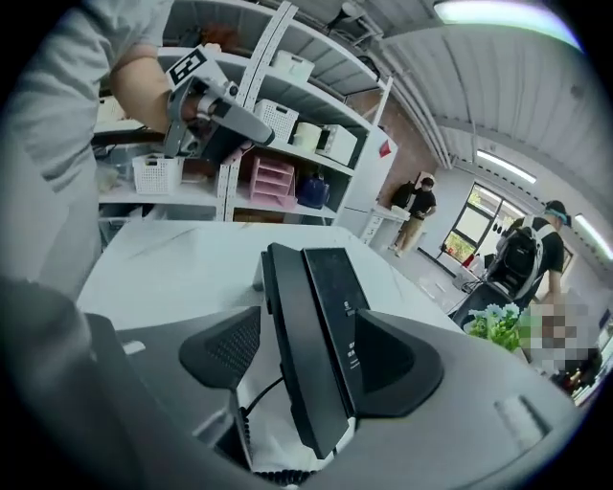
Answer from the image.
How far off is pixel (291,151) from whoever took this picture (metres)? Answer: 0.850
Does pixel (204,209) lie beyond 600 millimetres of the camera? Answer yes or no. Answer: Yes
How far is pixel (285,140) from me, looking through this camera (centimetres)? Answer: 82.3
